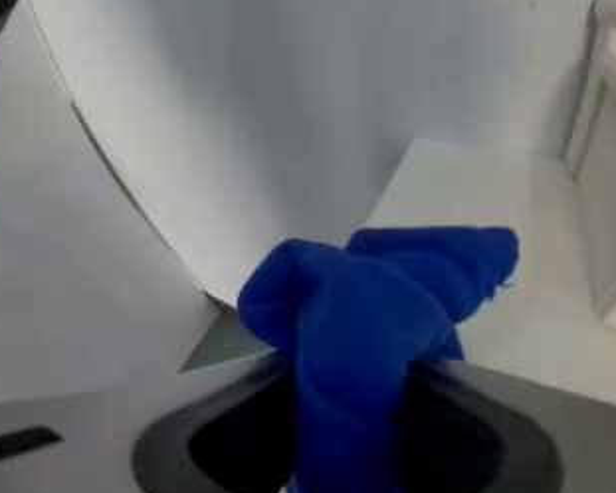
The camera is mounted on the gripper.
How far is the blue cloth near <369, 309> from me, looking through this camera? Round it. Write numbers in words.
four inches
distance from camera to the spot at pixel <143, 139>? Round it. Write numbers in words.
nineteen inches
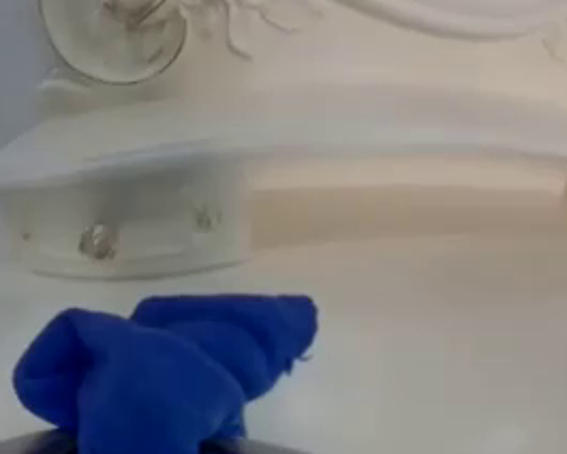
How far is the spot at pixel <195, 41> from me, looking through this camera? Round it. Write numbers in words.
nine inches
distance from camera to the bunched blue cloth near <157, 425>? Round it. Write numbers in words.
three inches
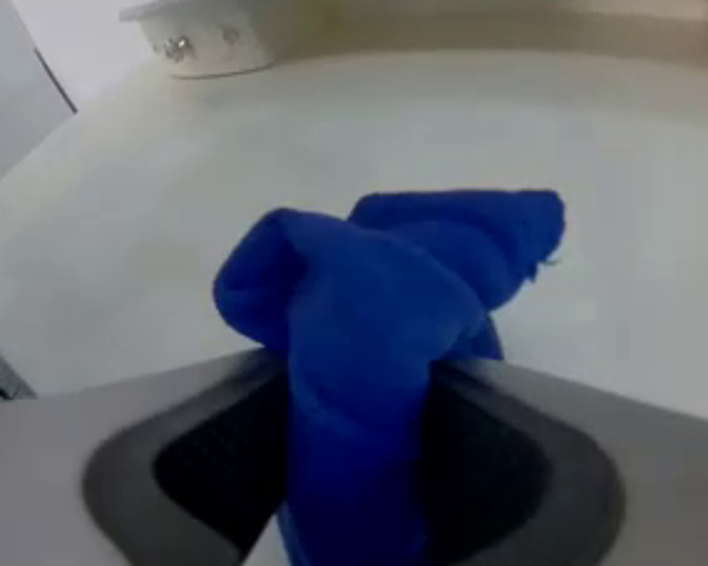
How far is the blue cloth near <386, 323> from me, looking through this camera? Round it. Write numbers in words.
four inches
distance from camera to the spot at pixel <349, 423>? Round it. Write numbers in words.
four inches
